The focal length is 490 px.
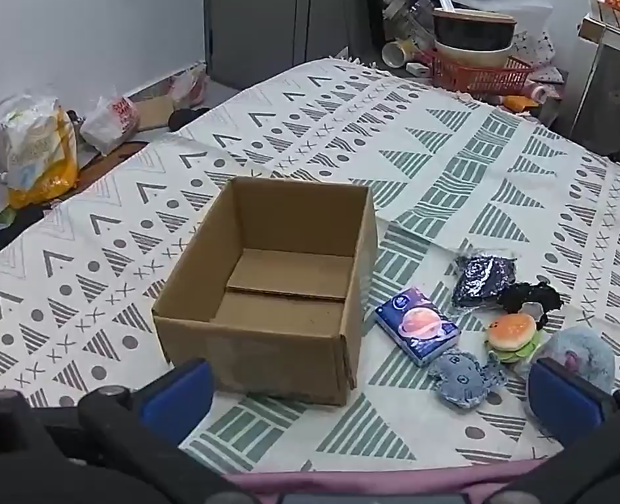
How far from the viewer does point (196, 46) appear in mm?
1734

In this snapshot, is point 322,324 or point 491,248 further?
point 491,248

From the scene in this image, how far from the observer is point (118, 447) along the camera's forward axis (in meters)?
0.08

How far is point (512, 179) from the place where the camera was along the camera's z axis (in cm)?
62.7

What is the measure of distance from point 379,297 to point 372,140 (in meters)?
0.30

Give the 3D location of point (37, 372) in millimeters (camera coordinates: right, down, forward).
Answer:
(-276, 118, 423)

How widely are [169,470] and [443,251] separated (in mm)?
481

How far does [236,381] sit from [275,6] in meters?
1.45

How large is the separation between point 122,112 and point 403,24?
92.3cm

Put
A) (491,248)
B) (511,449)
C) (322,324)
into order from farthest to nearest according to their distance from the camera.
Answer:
(491,248) > (322,324) > (511,449)

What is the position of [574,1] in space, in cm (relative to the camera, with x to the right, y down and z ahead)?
(61.7, -60.9, 93.4)

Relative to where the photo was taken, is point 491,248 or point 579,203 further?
point 579,203

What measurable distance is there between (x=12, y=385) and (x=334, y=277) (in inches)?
13.87

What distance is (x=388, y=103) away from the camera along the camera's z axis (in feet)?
2.56

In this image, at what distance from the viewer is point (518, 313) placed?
1.444 ft

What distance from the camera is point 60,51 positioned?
125.9 centimetres

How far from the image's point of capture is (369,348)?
438 mm

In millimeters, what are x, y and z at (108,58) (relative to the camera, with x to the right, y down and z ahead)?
(-678, -622, 1420)

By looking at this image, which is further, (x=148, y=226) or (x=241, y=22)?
(x=241, y=22)

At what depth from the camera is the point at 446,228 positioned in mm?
545

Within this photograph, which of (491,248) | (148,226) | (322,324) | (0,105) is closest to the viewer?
(322,324)

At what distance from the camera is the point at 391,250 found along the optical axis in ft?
1.75

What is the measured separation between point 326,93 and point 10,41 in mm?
999
